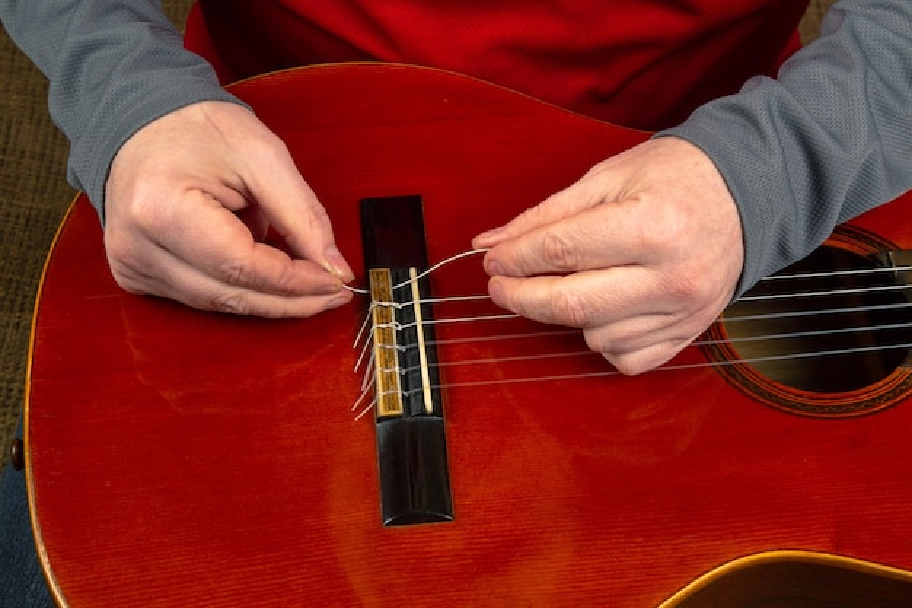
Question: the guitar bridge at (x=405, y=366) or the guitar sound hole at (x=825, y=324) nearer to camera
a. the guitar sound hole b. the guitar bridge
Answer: b.

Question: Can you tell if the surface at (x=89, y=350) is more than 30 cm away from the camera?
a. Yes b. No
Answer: a.

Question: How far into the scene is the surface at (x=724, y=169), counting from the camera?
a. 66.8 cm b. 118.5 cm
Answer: a.

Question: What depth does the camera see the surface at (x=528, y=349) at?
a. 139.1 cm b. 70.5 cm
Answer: b.

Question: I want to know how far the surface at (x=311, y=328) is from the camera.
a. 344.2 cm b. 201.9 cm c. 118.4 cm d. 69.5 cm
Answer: d.

